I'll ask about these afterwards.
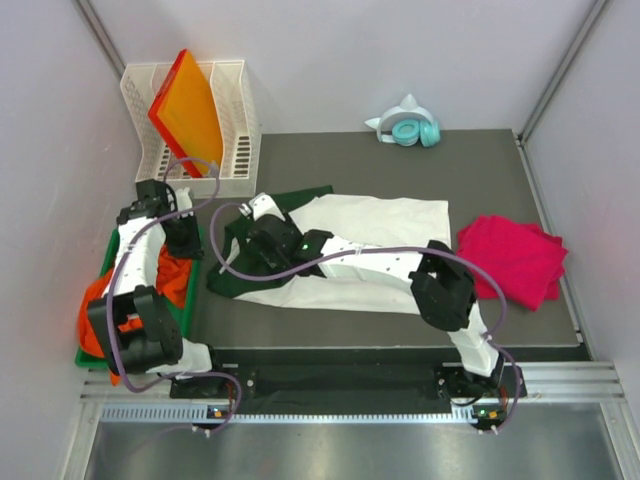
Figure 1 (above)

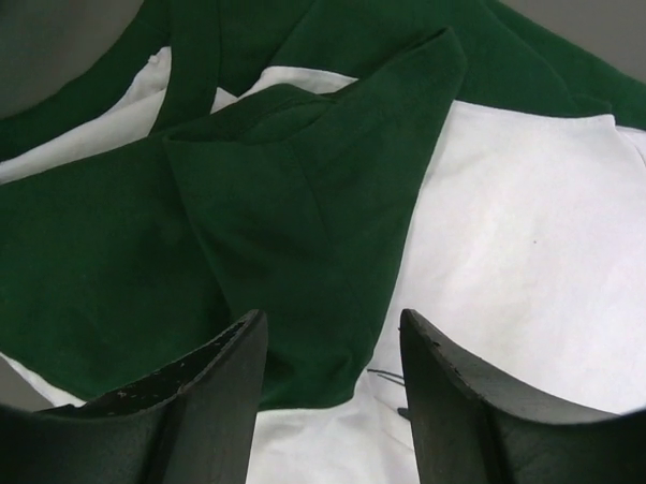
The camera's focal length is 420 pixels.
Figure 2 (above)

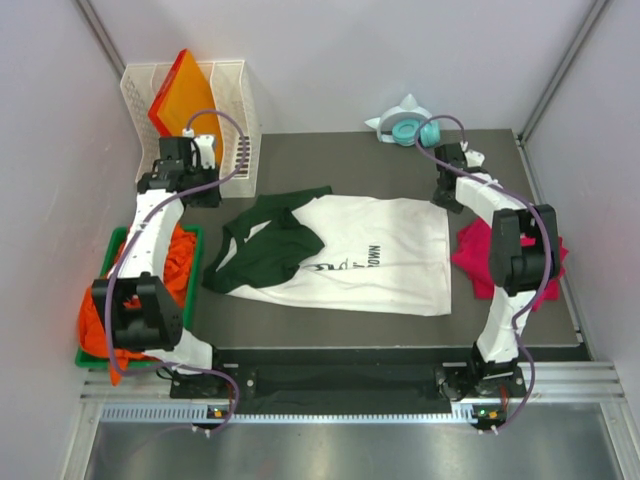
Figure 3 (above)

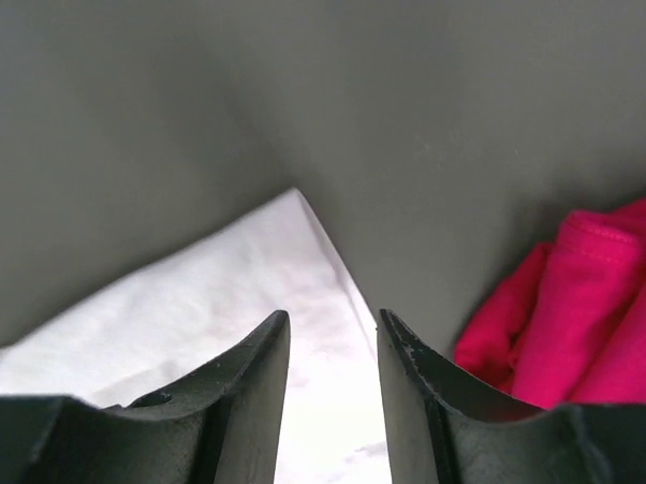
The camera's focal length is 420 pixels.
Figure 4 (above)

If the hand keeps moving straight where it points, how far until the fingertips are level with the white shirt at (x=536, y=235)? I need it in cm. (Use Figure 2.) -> 10.3 cm
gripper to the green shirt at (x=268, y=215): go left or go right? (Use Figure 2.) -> left
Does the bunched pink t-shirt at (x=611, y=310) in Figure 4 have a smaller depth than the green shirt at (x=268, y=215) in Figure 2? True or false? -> true
